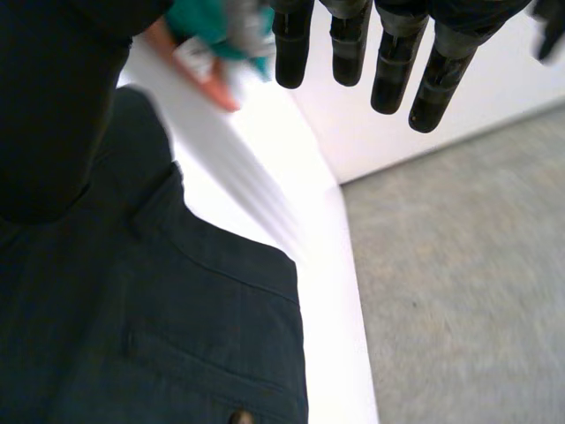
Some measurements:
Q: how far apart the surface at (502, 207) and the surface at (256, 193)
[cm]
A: 51.8 centimetres.
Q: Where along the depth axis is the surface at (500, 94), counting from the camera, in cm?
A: 70.9 centimetres.
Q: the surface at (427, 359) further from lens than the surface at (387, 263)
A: No.
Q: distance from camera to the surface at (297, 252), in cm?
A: 47.6 centimetres.
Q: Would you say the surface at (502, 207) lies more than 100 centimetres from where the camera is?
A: No.
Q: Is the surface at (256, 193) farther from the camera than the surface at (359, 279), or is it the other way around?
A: The surface at (359, 279).
